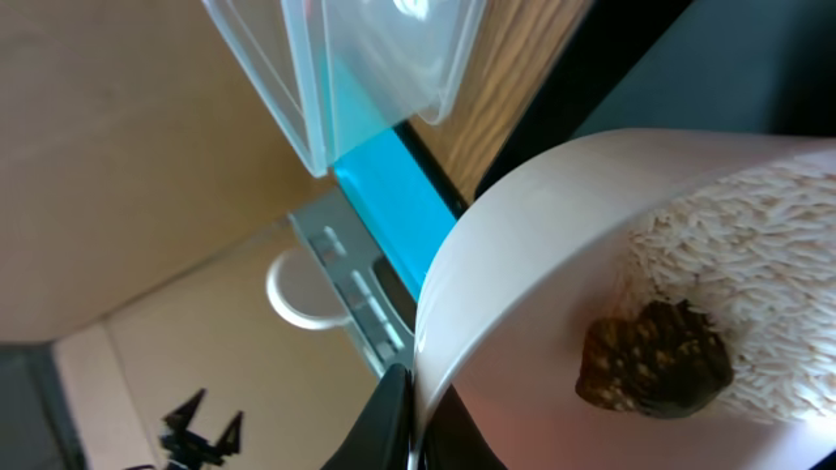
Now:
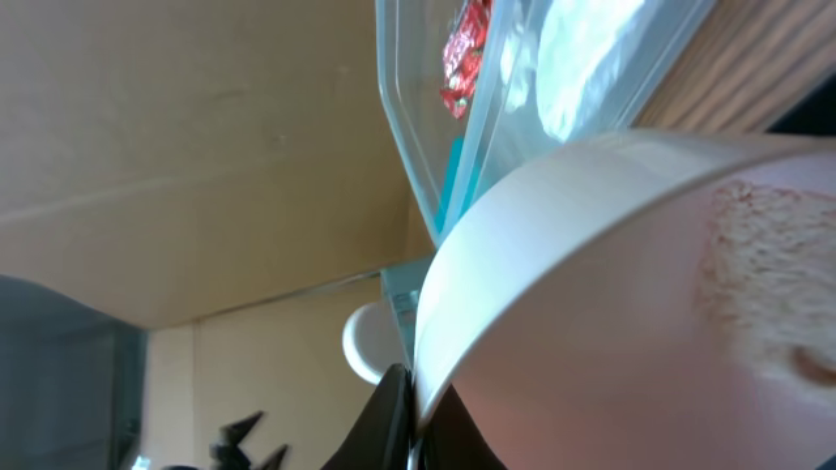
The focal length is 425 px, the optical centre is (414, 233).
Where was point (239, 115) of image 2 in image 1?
[46, 71]
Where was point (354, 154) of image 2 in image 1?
[218, 93]
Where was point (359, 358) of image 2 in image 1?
[289, 308]
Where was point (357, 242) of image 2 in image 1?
[257, 190]
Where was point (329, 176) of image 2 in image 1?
[198, 125]
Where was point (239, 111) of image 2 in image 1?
[44, 66]
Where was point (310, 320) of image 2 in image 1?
[232, 283]
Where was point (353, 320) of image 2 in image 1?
[273, 272]
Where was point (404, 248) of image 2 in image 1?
[311, 185]
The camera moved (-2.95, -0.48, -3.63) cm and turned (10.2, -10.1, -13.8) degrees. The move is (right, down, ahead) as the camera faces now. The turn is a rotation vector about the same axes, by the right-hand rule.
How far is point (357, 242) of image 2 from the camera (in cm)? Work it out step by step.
Same point in image 1: (257, 190)
Lens distortion: small
Without the rotation = (257, 190) rotated by (-10.2, 10.1, 13.8) degrees = (343, 240)
Parallax in x = 343 - 357 = -14 px
Pixels from centre = 343 - 414 = -71 px
Depth = (focal length · move right - pixels from centre · move ahead) / parallax = (425 · (-2.95) - (-71) · (-3.63)) / (-14) = (-1253.75 - 257.73) / (-14) = -1511.48 / (-14) = 108.0 cm
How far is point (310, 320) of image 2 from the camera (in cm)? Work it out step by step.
Same point in image 1: (232, 283)
Lens distortion: small
Without the rotation = (232, 283) rotated by (-10.2, 10.1, 13.8) degrees = (296, 321)
Parallax in x = 296 - 310 = -14 px
Pixels from centre = 296 - 414 = -118 px
Depth = (focal length · move right - pixels from centre · move ahead) / parallax = (425 · (-2.95) - (-118) · (-3.63)) / (-14) = (-1253.75 - 428.34) / (-14) = -1682.09 / (-14) = 120.1 cm
